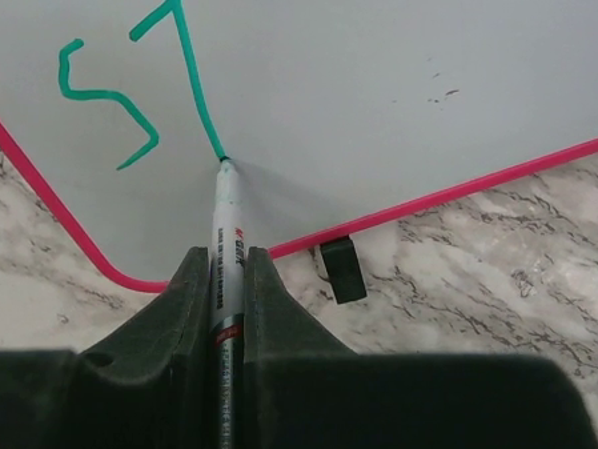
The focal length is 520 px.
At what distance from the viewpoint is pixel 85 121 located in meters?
0.170

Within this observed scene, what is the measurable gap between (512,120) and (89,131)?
0.493 feet

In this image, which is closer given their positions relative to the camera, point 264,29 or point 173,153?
point 264,29

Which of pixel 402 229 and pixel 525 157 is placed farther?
pixel 402 229

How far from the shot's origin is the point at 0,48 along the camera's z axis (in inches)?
5.95

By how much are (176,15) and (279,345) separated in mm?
113

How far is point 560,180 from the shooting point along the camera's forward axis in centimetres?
22.8

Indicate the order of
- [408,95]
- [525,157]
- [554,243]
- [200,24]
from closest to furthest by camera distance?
[200,24] < [408,95] < [525,157] < [554,243]

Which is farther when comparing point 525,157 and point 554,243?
point 554,243

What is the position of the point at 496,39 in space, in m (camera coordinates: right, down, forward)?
(0.065, -0.061, 0.173)

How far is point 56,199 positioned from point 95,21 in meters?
0.070

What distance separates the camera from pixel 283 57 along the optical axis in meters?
0.167

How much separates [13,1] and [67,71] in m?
0.025

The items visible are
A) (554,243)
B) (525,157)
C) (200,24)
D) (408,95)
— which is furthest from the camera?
(554,243)

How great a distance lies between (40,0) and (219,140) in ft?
0.233

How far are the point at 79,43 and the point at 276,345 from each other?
0.399ft

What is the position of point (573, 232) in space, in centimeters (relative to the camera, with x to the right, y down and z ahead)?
(11.5, 0.3, 22.8)

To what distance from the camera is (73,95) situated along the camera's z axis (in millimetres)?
164

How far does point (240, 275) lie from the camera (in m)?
0.127

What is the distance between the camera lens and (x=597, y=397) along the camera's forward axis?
8.98 inches

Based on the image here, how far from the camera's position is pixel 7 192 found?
0.837 feet

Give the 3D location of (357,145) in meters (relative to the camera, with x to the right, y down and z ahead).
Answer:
(0.021, -0.029, 0.192)

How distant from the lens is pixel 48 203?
188mm
